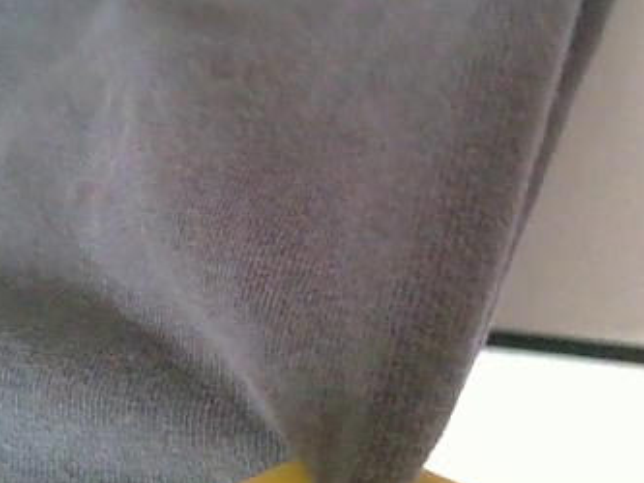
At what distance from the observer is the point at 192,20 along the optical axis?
0.580 ft

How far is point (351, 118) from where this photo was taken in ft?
0.47

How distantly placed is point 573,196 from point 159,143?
0.09 meters

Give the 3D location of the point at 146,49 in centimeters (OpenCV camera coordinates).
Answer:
(-4.1, -4.5, 17.8)

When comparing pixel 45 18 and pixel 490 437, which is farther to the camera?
pixel 45 18

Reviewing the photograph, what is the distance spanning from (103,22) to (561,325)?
131 millimetres

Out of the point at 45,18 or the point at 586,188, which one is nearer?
the point at 586,188

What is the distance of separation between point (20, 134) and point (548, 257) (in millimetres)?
133

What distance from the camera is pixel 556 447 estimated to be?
0.15 metres

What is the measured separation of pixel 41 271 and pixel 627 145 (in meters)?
0.13

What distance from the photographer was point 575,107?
146 millimetres

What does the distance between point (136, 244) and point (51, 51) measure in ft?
0.23

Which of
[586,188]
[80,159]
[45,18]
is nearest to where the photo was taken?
[586,188]

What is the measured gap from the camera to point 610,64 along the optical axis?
144 millimetres

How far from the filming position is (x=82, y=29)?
0.636ft

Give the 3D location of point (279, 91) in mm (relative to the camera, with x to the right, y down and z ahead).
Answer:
(-9, -31, 158)

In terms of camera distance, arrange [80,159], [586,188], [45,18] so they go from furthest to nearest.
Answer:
[45,18], [80,159], [586,188]

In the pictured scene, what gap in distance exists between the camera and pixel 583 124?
145mm

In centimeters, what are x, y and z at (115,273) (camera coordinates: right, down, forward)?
(-4.4, 0.7, 16.4)

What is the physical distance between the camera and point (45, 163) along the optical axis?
18.7 cm

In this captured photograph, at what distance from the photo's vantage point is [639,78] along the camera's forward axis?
0.14 metres

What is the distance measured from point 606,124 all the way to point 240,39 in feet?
0.26
